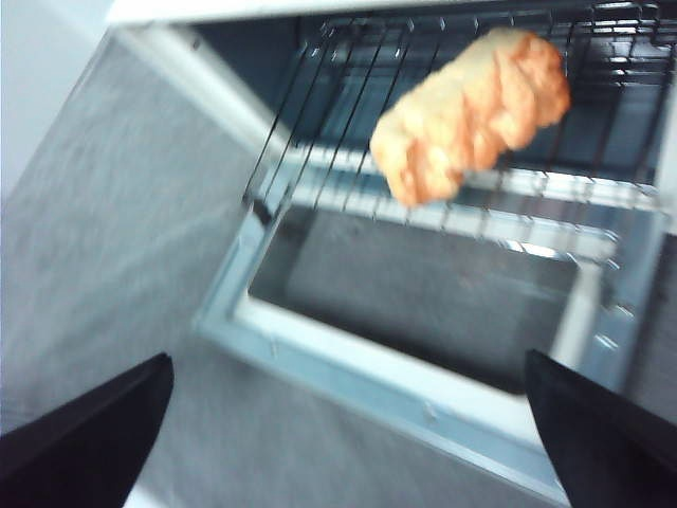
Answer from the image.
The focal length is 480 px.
<question>The bread seen at 472,111 sideways from the fingers: how far?</question>
<answer>right 6.1 centimetres</answer>
<question>Distance of the bread seen at 472,111 from the lens?</question>
<answer>23.4 centimetres</answer>
<question>Gripper-frame vertical error to the bread seen at 472,111?</question>
<answer>up 5.2 centimetres</answer>
